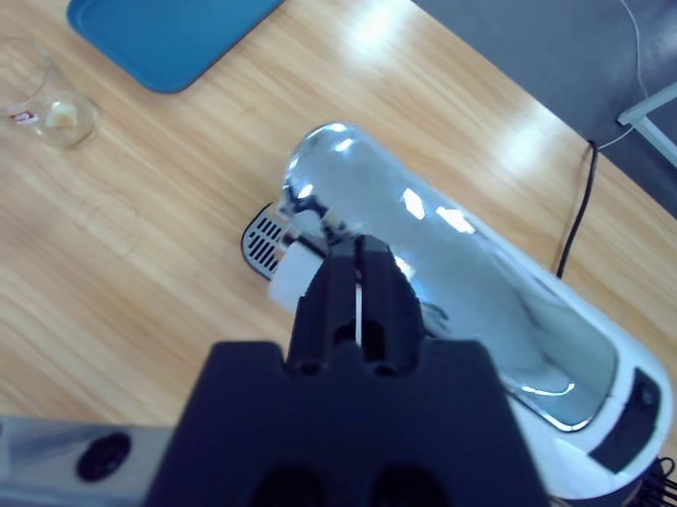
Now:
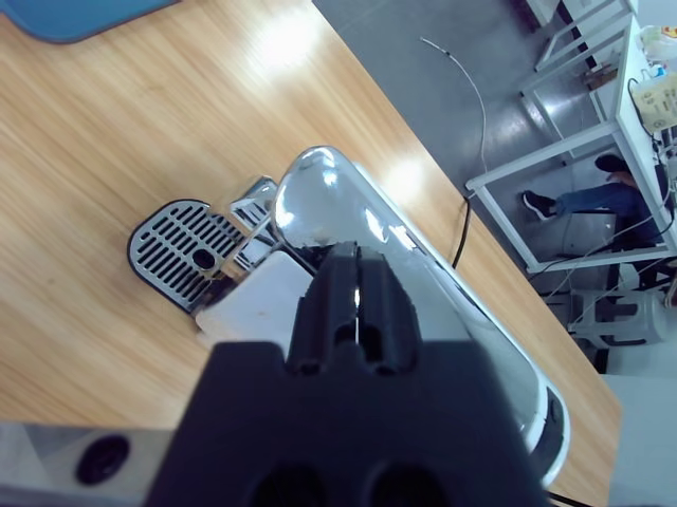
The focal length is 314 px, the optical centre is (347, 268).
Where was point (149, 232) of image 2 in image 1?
[255, 232]
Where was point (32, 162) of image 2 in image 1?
[174, 190]
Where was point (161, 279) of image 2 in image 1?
[267, 268]
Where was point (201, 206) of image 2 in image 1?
hidden
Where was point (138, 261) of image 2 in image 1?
[249, 255]
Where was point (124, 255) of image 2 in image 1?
[240, 251]
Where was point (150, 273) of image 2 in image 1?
[259, 263]
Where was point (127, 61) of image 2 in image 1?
[226, 93]
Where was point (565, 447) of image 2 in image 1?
[659, 438]
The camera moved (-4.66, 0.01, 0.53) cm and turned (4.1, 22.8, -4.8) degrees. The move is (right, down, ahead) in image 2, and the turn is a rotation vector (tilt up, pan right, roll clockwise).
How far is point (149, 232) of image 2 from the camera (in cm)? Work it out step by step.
Same point in image 1: (255, 232)
Lens distortion: small
Corrected for the turn = (255, 232) rotated by (-4.1, -22.8, 4.8) degrees = (97, 234)
Parallax in x = 97 − 149 = -52 px
Pixels from centre = 97 − 347 = -250 px
Depth = (focal length × move right − pixels from centre × move ahead) / parallax = (314 × (-4.66) − (-250) × 0.53) / (-52) = (-1463.24 − (-132.5)) / (-52) = -1330.74 / (-52) = 25.6 cm
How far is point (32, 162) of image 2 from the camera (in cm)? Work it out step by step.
Same point in image 1: (174, 190)
Lens distortion: too large to triangulate
Estimated depth ≈ 23.5 cm
